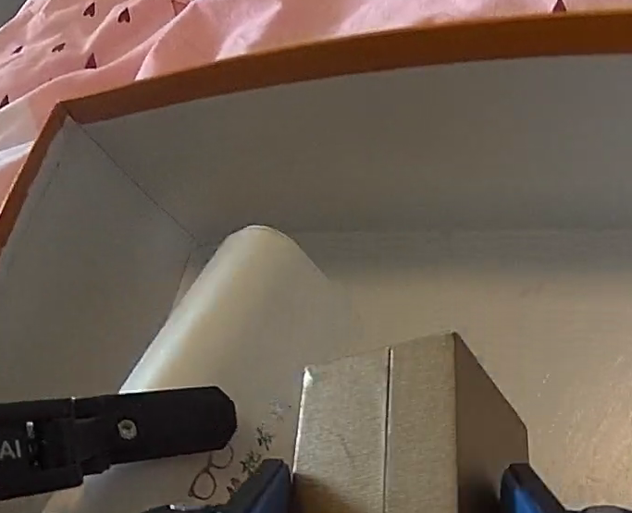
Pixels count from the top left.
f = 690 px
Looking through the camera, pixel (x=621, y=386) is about 0.24 m away.
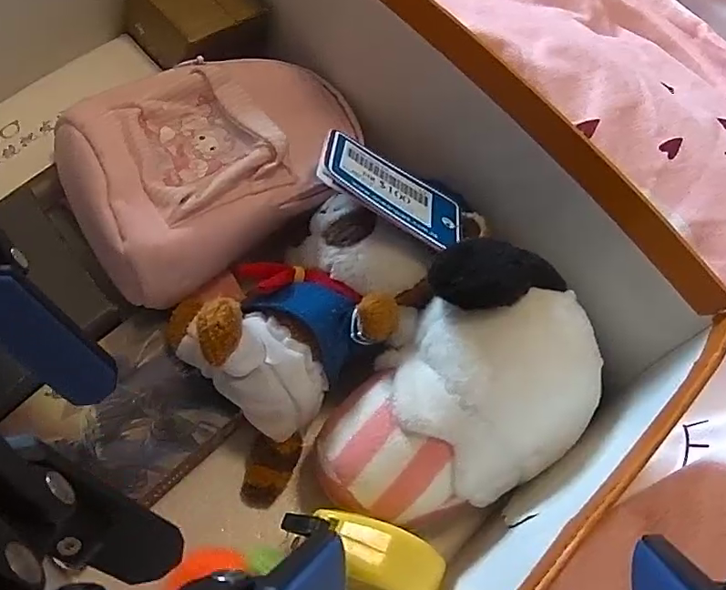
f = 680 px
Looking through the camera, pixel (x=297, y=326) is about 0.24 m away.
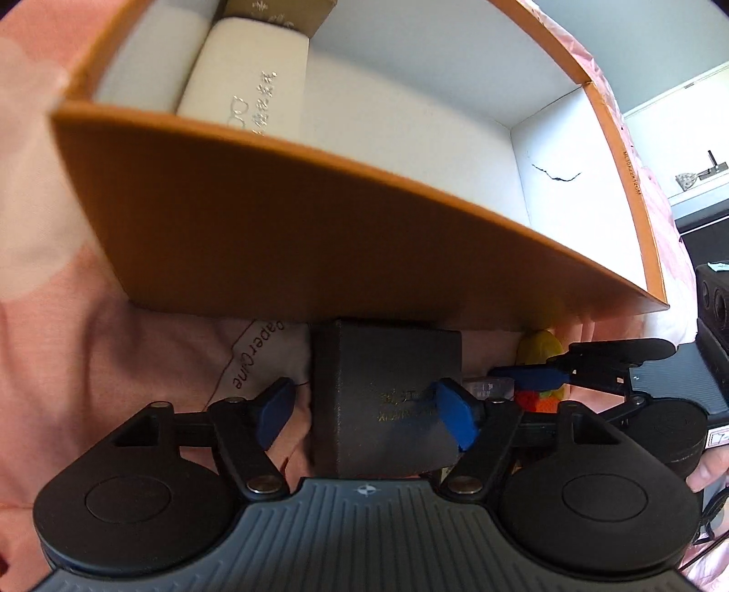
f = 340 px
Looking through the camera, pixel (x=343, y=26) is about 0.19 m away.
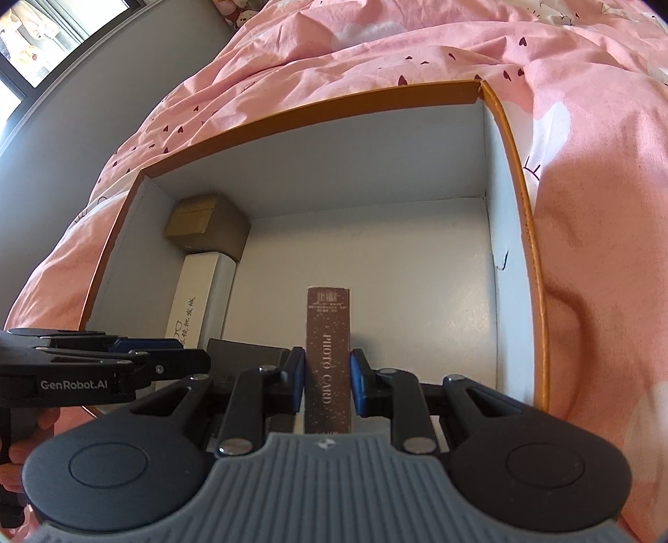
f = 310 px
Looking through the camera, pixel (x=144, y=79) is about 1.12 m away.
